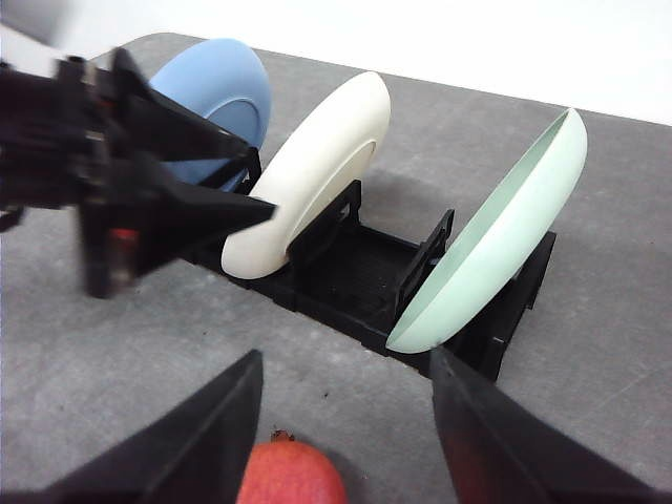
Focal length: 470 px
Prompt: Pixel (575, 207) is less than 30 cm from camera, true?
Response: no

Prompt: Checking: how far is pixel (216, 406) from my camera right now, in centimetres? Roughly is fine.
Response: 9 cm.

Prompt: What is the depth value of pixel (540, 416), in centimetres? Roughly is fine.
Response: Depth: 34 cm.

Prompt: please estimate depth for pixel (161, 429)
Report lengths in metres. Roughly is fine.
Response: Roughly 0.08 m.

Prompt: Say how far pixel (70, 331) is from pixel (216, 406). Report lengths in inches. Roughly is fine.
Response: It's about 16 in.

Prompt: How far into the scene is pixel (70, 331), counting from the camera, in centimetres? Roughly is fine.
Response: Roughly 42 cm.

